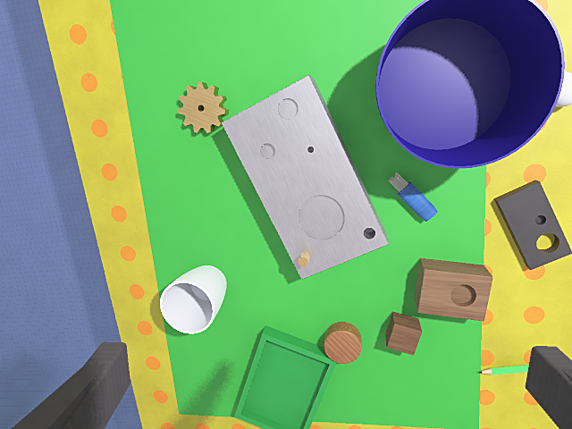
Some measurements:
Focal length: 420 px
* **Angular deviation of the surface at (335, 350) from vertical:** 90°
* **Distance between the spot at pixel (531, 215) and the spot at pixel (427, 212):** 9.1 cm
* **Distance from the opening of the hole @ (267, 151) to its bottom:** 0.5 cm
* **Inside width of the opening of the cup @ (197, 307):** 5.2 cm
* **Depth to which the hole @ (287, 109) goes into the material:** 0.3 cm
